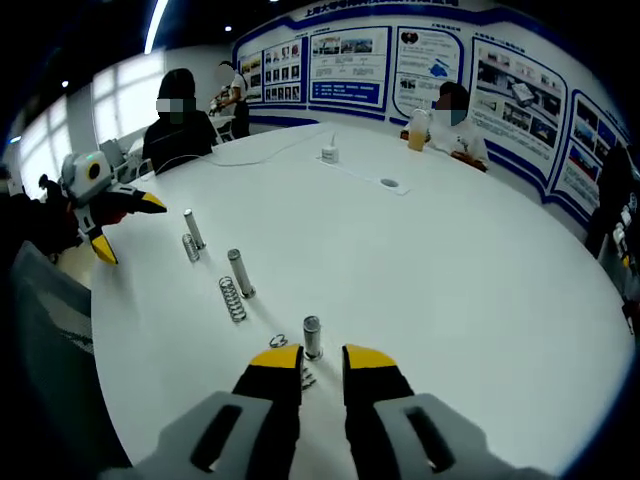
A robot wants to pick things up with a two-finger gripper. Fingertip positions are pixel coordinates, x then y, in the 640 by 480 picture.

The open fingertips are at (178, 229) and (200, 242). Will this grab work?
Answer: Yes

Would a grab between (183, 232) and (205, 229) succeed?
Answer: Yes

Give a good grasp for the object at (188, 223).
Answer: [[177, 242], [207, 219]]

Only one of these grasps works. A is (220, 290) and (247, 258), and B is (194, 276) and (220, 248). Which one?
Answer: A

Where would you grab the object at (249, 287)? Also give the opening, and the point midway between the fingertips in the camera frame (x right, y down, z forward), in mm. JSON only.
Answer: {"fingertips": [[219, 281], [262, 269]], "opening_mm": 45, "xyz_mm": [-80, 27, 191]}

